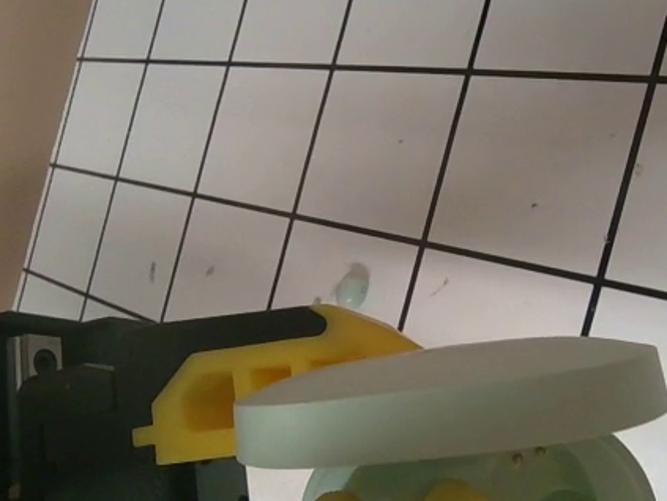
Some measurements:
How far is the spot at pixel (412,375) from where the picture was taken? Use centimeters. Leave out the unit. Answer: 7.9
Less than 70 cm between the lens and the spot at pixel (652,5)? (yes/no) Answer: Yes
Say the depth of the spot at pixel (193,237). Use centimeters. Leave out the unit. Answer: 46.7
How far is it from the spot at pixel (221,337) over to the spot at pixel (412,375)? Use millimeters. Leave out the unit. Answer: 48
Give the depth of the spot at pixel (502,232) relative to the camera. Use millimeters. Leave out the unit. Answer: 324
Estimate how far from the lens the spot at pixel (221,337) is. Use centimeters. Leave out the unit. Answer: 11.6
